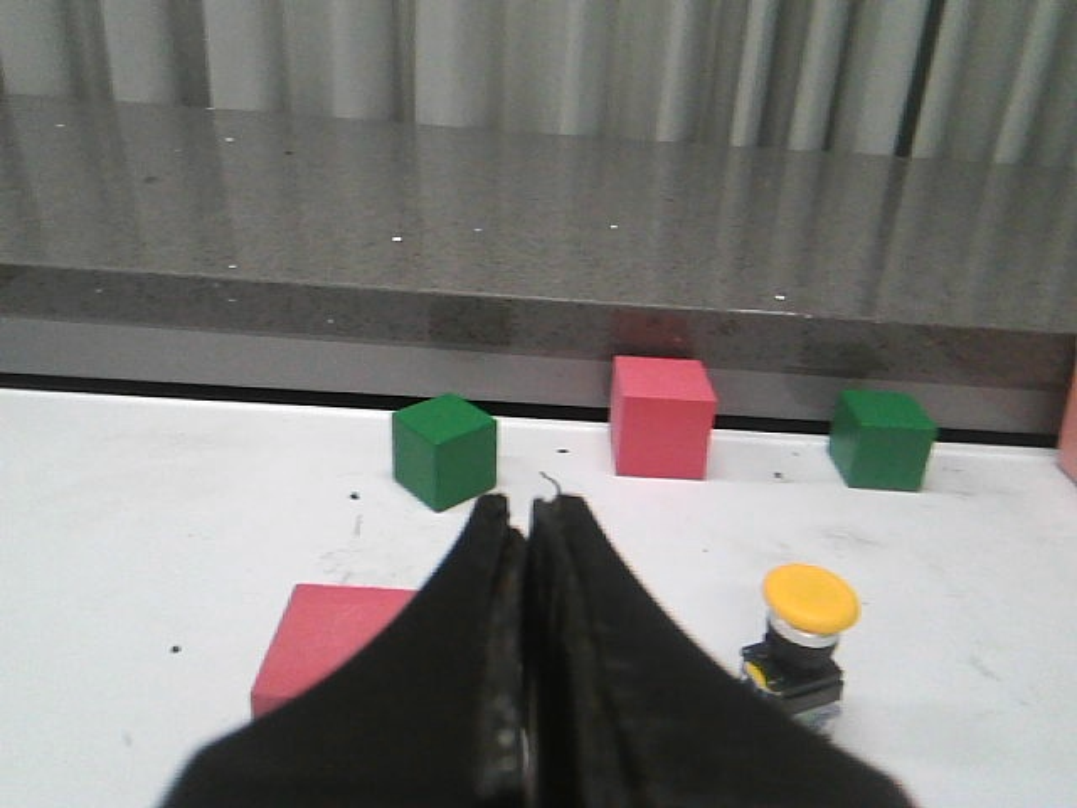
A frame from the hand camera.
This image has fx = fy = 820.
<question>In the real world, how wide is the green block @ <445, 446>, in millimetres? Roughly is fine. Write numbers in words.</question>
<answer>Sixty-one millimetres</answer>
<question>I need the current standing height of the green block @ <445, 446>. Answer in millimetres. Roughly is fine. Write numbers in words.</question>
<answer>Fifty millimetres</answer>
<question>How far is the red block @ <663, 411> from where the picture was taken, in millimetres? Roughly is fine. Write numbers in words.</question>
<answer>Five hundred twenty millimetres</answer>
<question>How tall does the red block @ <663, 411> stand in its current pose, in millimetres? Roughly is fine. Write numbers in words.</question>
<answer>Sixty millimetres</answer>
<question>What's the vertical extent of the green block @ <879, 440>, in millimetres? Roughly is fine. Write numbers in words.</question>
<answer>Forty-eight millimetres</answer>
